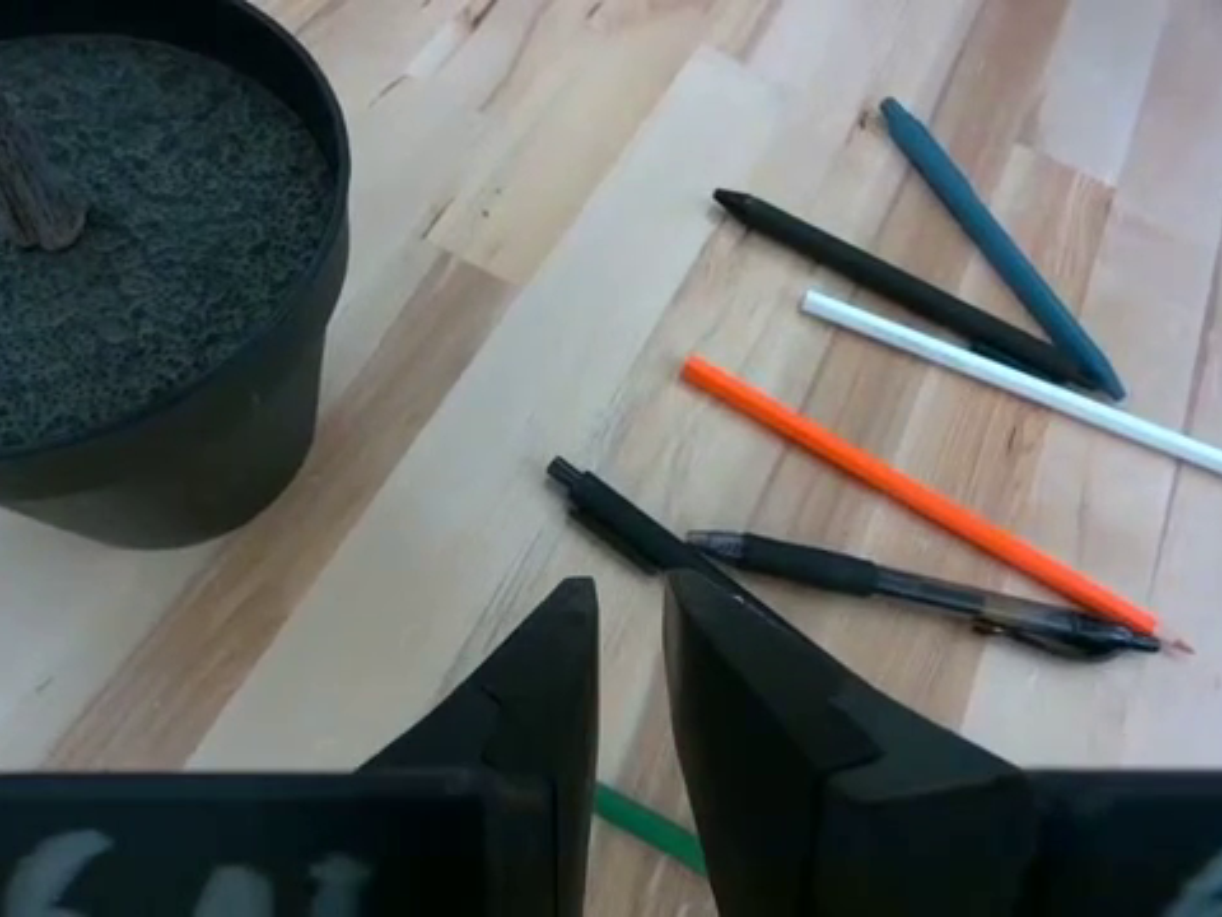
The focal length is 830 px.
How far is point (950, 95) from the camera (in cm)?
34.4
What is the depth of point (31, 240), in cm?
16.0
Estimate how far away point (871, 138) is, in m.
0.33
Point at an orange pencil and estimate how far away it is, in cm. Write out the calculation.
Pixel: (935, 508)
Edge pixels: (685, 364), (1154, 631)
Apparent size = √((1154 - 685)² + (631 - 364)²) = 540 px
Real size ≈ 16.2 cm
Distance from the camera = focal length × real size / apparent size = 830 × 16.2 / 540 = 24.9 cm
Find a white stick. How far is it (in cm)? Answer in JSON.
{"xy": [833, 309], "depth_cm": 28.2}
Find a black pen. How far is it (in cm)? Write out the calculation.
Pixel: (1042, 625)
Edge pixels: (700, 532), (1140, 651)
Apparent size = √((1140 - 700)² + (651 - 532)²) = 456 px
Real size ≈ 13.6 cm
Distance from the camera = focal length × real size / apparent size = 830 × 13.6 / 456 = 24.8 cm
